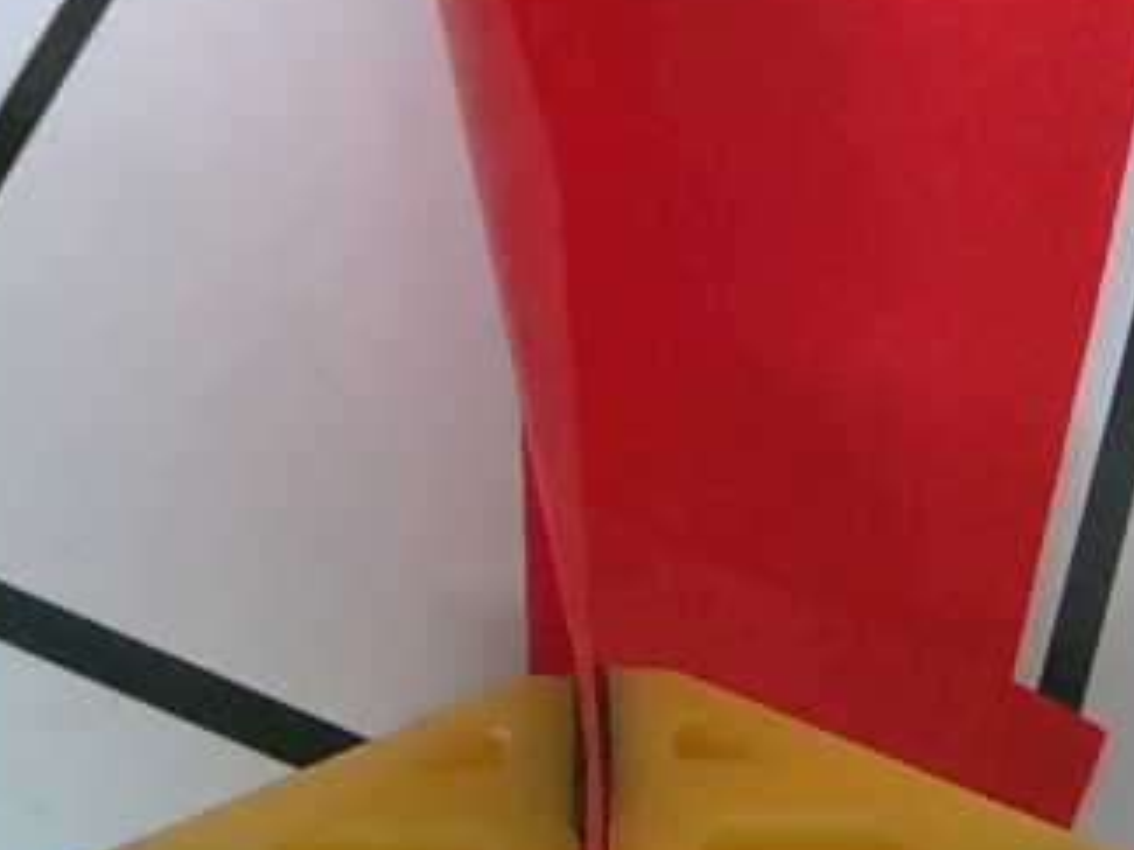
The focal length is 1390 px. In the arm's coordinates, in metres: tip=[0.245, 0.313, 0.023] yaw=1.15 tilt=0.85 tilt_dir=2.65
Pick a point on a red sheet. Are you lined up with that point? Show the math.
Red sheet: at (796, 19)
Spot straight below the gripper: (581, 758)
Gap right in the picture ≈ 0.021 m
Gap up in the picture ≈ 0.063 m
Picture right, in the arm's axes = (cos(yaw), sin(yaw)) = (cos(1.15), sin(1.15)) = (0.408, 0.913)
Picture up, in the arm's axes = (-sin(yaw), cos(yaw)) = (-0.913, 0.408)
Move = gap right * picture right + gap up * picture up = 0.021 * (0.408, 0.913) + 0.063 * (-0.913, 0.408) = (-0.049, 0.045) m
Goal = tip + move = (0.245, 0.313) + (-0.049, 0.045) = (0.196, 0.358) m
Distance to move = sqrt((-0.049)^2 + 0.045^2) = 0.067 m
Lined up (within 0.02 m)? 0.067 >= 0.02, so no
